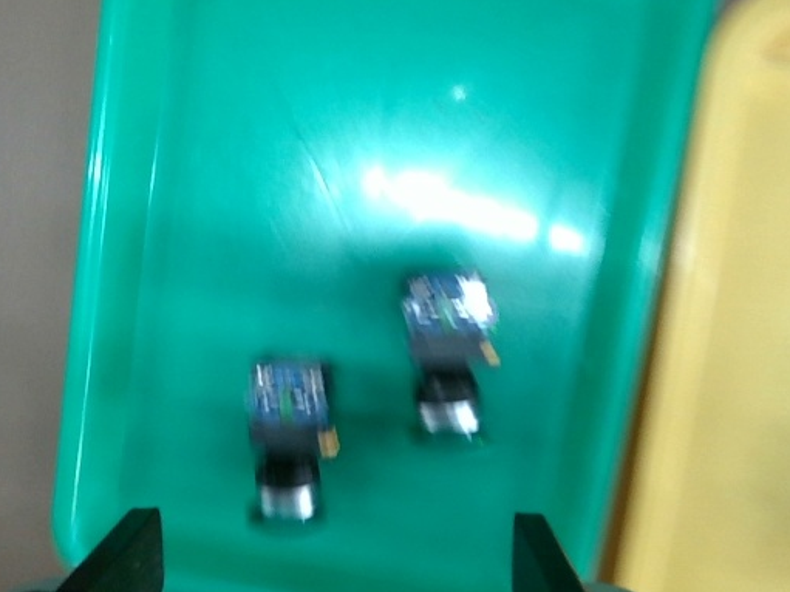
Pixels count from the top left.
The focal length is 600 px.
To put the yellow tray at (761, 365) at the image centre by turning the camera, should the camera turn left or right?
right
With x increasing rightward, is the step dx from the image centre to the yellow tray at (761, 365) positive?
yes
